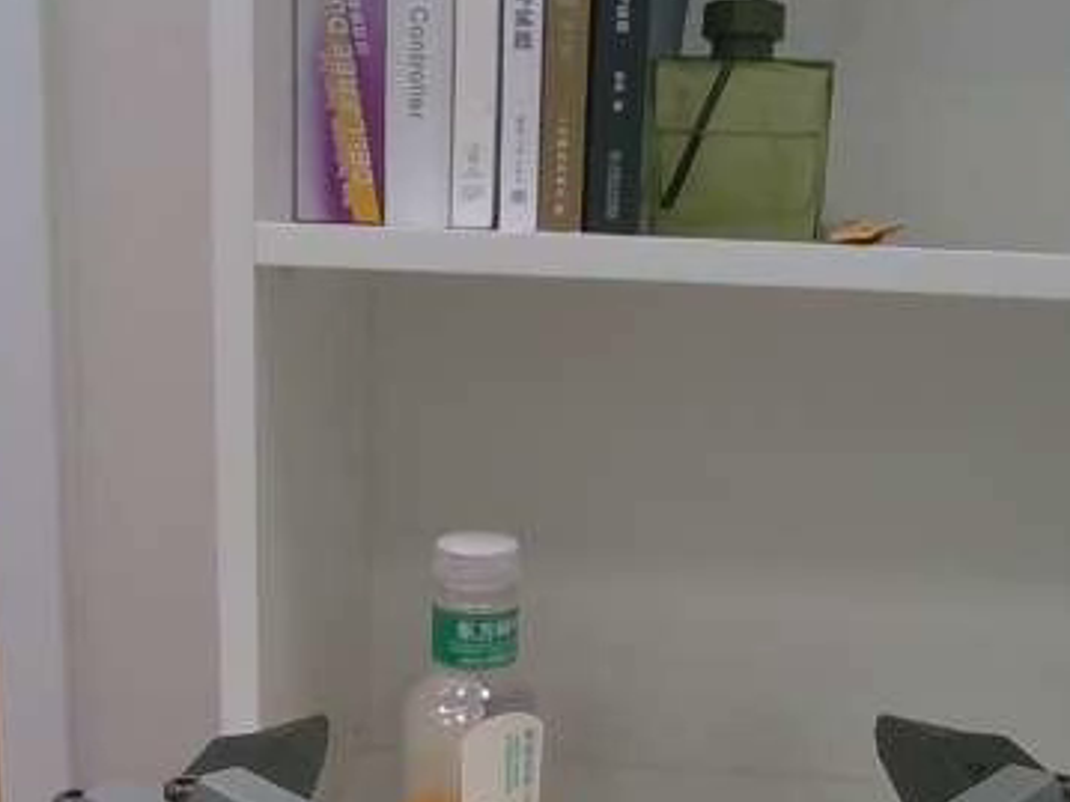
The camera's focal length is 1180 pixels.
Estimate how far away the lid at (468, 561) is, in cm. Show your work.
Real size ≈ 3.8 cm
Endpoints: (433, 561), (517, 561)
Size in pixels = 517 − 433 = 84 px
Distance from the camera = focal length × real size ÷ size in pixels = 1180 × 3.8 ÷ 84 = 53.4 cm
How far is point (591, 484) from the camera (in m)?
0.752
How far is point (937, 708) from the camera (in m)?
0.762
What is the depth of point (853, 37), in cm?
68.9
